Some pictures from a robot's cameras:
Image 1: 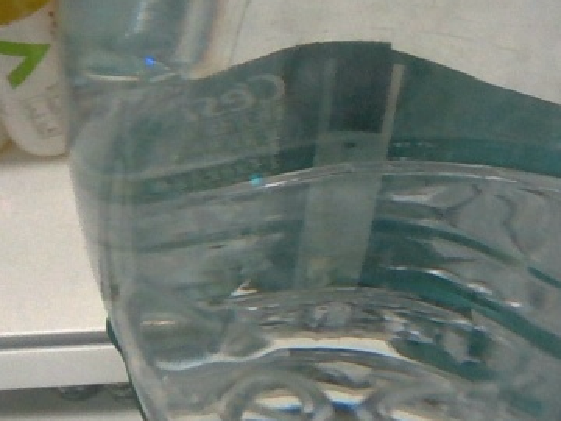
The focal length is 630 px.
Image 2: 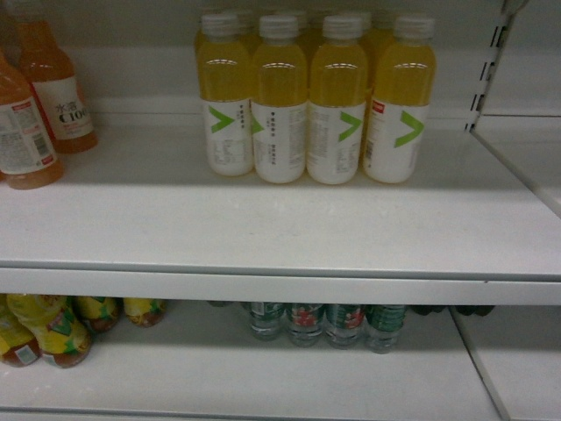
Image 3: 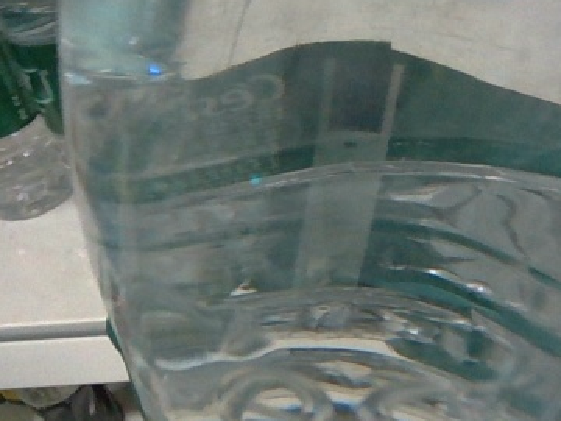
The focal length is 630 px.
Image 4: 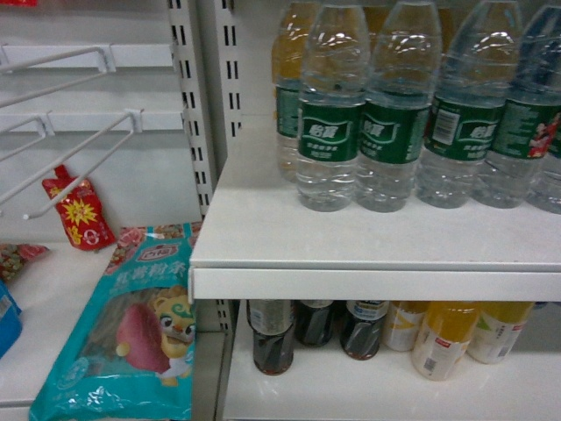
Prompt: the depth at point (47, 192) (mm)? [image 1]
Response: 420 mm.

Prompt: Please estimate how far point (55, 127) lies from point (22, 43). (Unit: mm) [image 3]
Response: It's about 51 mm.

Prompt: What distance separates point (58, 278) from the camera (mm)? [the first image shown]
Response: 362 mm from the camera.

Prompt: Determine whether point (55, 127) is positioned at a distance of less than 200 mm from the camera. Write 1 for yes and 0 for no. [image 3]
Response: 0

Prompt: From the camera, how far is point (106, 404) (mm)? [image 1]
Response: I'd estimate 633 mm.

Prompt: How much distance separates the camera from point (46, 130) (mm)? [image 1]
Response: 408 mm from the camera.

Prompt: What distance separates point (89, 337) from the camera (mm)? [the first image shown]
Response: Around 329 mm.

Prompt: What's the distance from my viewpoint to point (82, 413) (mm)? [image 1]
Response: About 631 mm from the camera.

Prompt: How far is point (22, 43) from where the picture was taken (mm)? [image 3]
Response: I'd say 303 mm.

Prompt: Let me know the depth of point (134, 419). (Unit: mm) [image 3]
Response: 618 mm.

